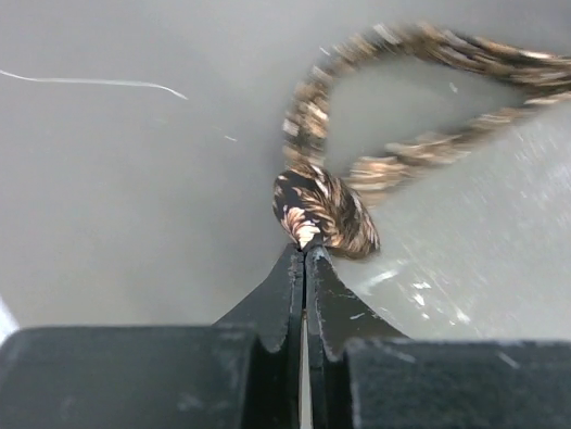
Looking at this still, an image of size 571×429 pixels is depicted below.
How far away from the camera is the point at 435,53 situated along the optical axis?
33.0 cm

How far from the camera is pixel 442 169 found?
1.061 ft

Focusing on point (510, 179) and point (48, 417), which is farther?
point (510, 179)

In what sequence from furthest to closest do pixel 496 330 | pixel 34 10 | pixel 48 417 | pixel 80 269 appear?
pixel 34 10 → pixel 80 269 → pixel 496 330 → pixel 48 417

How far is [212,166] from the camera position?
0.35 meters

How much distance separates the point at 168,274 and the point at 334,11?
0.26 meters

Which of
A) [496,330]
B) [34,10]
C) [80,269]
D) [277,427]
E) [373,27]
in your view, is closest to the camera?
[277,427]

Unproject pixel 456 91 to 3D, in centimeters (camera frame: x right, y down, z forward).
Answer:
(13.5, -9.7, 32.6)

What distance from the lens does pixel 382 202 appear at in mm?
329

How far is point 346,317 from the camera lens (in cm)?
8.5

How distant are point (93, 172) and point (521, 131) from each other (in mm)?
352

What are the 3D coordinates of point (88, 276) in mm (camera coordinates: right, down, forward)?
(-166, 52, 364)

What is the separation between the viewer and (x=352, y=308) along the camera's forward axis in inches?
3.50

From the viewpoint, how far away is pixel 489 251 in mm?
314

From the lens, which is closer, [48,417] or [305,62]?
[48,417]

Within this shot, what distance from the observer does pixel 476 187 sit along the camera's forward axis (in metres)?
0.32

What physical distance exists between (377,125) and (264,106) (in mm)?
94

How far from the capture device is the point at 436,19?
332 mm

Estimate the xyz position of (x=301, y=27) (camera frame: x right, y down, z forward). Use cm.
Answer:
(1.3, -15.7, 35.0)

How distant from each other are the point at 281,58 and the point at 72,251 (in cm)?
24.2

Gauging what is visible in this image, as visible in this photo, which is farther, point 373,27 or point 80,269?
point 80,269

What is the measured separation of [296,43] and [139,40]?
141 mm
